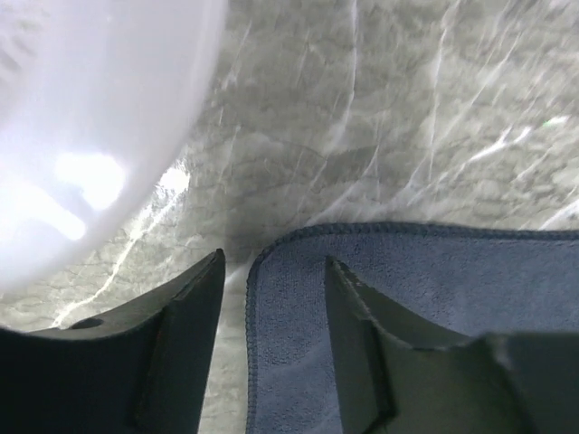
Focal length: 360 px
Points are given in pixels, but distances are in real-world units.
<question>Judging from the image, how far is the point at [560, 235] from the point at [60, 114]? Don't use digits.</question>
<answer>Nine inches.</answer>
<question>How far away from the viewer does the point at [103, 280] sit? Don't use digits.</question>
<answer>Six inches.</answer>
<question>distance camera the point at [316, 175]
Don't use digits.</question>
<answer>Six inches.</answer>
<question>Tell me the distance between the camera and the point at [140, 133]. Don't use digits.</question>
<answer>Five inches.</answer>
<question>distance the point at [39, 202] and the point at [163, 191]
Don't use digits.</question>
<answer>Two inches.</answer>
